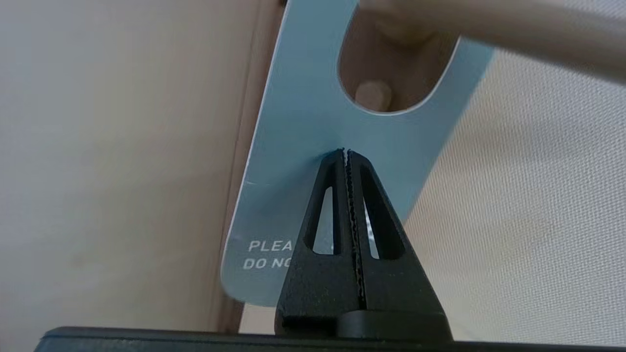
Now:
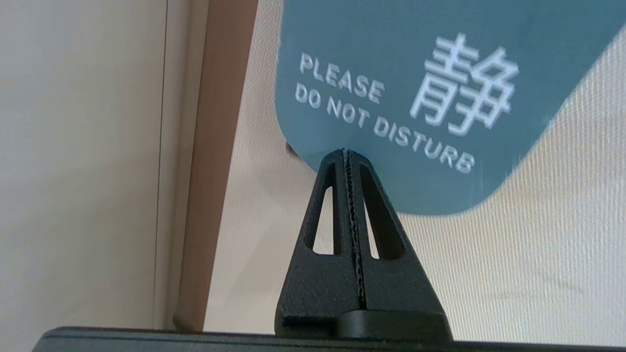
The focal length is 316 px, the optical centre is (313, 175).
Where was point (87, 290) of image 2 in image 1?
[163, 295]
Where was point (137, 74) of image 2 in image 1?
[218, 131]
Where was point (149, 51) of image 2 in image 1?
[228, 115]
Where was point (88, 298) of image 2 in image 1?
[162, 302]
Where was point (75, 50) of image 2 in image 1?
[178, 117]
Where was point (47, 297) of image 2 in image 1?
[135, 295]
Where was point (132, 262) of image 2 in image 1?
[198, 277]
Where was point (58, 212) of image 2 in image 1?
[151, 232]
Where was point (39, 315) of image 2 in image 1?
[129, 309]
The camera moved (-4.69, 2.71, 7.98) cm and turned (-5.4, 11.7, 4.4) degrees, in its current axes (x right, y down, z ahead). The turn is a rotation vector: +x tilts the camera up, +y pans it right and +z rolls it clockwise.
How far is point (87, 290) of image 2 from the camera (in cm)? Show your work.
In image 1: (163, 295)
Lens distortion: small
With the camera's turn undone = (163, 295) rotated by (5.4, -11.7, -4.4) degrees = (92, 289)
Shift in x = 92 - 87 = 5 px, too small to triangulate
Estimated depth: about 54.4 cm
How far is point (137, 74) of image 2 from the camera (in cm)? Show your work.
In image 1: (218, 131)
Lens distortion: small
With the camera's turn undone = (218, 131) rotated by (5.4, -11.7, -4.4) degrees = (135, 106)
Shift in y = 106 - 74 = 32 px
Pixels from centre = 106 - 175 = -69 px
Depth = (focal length * move down - pixels from centre * move ahead) / shift = (316 * 2.71 - (-69) * 7.98) / 32 = (856.36 - (-550.62)) / 32 = 1406.98 / 32 = 44.0 cm
